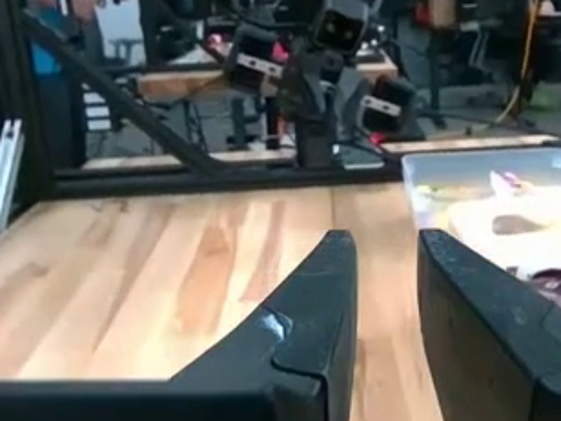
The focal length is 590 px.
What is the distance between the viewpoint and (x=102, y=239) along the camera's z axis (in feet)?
2.171

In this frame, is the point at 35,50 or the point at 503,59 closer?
the point at 35,50

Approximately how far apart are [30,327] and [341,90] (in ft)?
1.092

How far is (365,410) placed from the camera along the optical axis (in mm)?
371

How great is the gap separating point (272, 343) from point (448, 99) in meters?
4.620

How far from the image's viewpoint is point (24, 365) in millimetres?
454

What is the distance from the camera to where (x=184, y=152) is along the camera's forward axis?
0.783 metres

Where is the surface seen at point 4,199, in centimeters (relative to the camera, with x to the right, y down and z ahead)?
(-31.8, -1.5, 72.6)

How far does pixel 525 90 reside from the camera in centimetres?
426.7

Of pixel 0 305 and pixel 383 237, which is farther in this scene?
pixel 383 237

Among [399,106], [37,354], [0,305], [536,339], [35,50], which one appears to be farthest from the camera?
[35,50]

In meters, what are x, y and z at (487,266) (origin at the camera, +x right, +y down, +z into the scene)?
(0.031, 0.008, 0.087)

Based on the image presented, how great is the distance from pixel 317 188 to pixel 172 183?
0.189m

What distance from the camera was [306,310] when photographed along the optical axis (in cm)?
7.5

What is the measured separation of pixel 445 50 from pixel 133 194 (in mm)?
3998

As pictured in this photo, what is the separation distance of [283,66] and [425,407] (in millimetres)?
340

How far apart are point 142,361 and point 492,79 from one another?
14.435ft

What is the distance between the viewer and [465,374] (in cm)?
8.2

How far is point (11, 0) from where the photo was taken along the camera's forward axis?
725mm

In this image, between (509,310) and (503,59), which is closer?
(509,310)

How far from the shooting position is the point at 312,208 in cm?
70.0

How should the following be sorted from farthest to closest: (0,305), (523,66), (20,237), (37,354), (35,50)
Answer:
(523,66), (35,50), (20,237), (0,305), (37,354)

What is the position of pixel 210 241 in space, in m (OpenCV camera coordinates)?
(-0.071, 0.031, 0.632)
